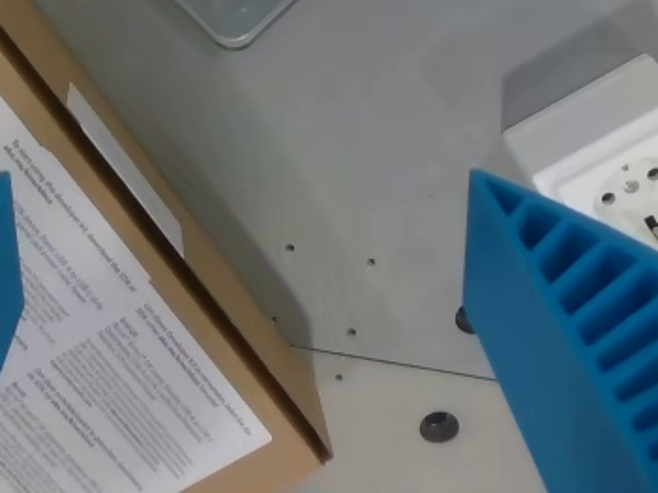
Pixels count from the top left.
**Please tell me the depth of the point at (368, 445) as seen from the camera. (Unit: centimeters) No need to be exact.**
Around 54cm.

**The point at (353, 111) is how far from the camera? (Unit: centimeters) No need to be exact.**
About 46cm from the camera.

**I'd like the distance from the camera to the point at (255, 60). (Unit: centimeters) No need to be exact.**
It's roughly 45cm from the lens.

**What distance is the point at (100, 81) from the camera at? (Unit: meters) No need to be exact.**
Looks like 0.45m.

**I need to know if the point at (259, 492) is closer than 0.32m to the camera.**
no

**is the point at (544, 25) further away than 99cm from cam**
no

